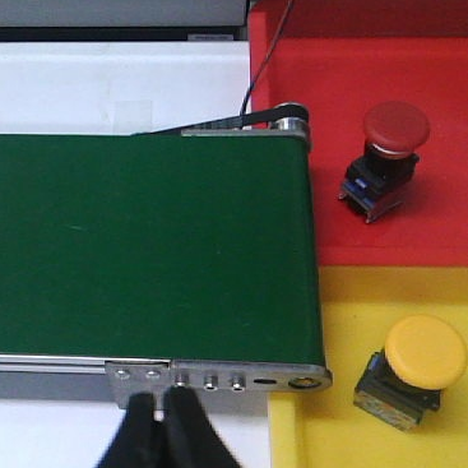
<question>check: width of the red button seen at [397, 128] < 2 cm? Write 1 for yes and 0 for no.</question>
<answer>0</answer>
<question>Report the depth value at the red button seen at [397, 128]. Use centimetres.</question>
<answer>approximately 37.1 cm</answer>
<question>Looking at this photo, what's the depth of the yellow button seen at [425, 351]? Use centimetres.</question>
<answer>approximately 30.2 cm</answer>
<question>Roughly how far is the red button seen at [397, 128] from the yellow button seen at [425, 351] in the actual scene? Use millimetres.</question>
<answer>approximately 141 mm</answer>
